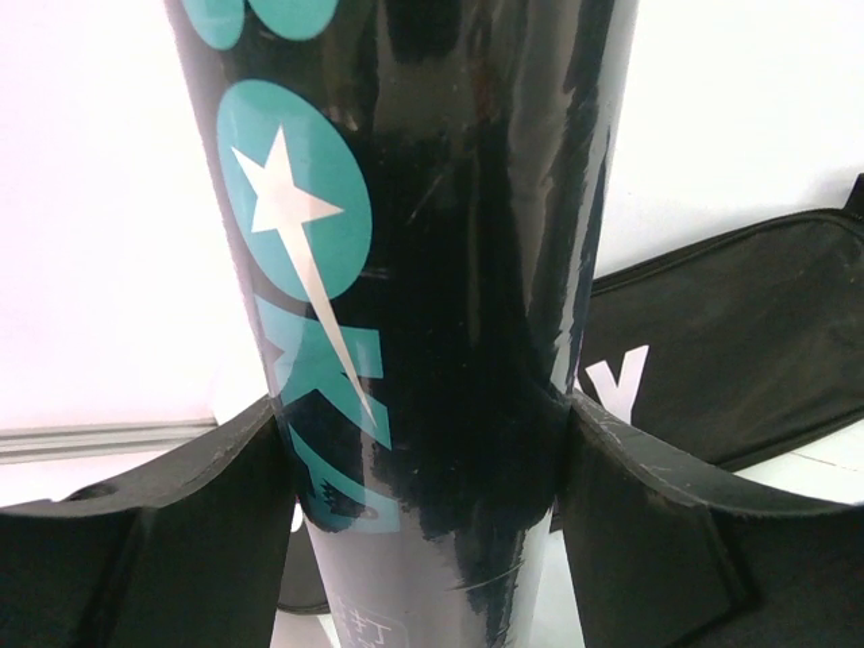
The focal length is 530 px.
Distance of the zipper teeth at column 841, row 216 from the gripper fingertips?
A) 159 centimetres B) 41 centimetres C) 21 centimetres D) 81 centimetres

C

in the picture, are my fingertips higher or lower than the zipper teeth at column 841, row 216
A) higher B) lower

B

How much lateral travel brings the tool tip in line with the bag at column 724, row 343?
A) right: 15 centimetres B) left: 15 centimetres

A

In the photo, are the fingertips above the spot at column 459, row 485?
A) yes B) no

A

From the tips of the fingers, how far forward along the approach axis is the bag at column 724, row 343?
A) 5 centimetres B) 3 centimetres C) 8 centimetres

C

